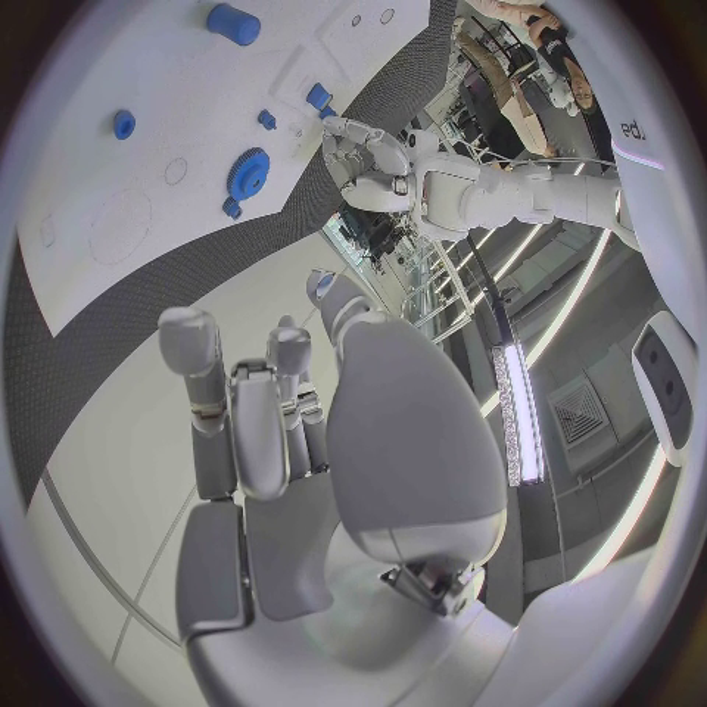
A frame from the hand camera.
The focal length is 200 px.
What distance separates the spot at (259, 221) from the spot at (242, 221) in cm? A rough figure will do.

As the crow flies, the spot at (259, 221) to the spot at (242, 221) is 6 cm.

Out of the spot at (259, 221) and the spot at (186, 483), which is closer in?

Measured from the camera, the closer of the spot at (259, 221) and the spot at (186, 483) is the spot at (259, 221).

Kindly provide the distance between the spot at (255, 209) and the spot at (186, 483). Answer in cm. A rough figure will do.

Measured in 3D, the distance from the spot at (255, 209) to the spot at (186, 483) is 117 cm.

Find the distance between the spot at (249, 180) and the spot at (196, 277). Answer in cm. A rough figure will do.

The spot at (196, 277) lies at a distance from the spot at (249, 180) of about 18 cm.

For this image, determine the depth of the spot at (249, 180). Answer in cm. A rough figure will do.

The scene depth at the spot at (249, 180) is 19 cm.

